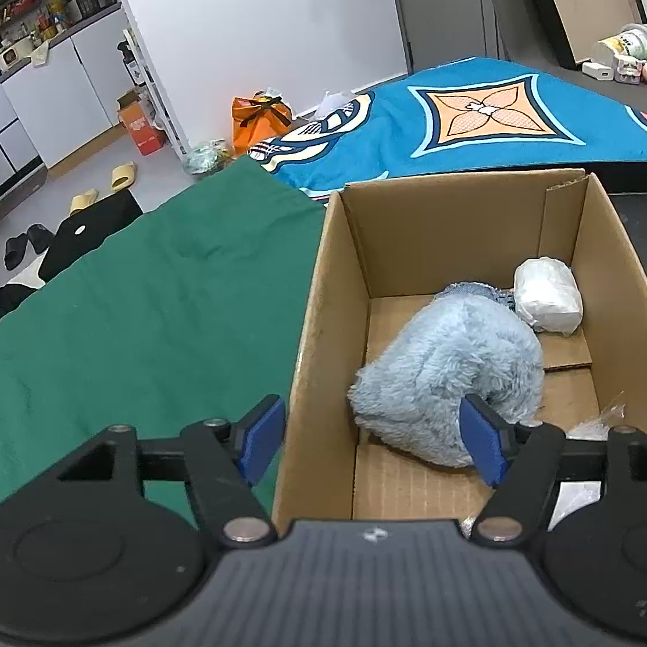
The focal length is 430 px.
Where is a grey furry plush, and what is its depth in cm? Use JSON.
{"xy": [461, 345], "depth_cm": 17.6}
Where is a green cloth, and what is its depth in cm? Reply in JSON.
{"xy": [177, 324], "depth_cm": 35.2}
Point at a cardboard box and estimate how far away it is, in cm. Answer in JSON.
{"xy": [397, 240], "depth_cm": 26.7}
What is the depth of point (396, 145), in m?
0.458
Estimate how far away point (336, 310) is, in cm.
21.5
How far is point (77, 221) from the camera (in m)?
1.017
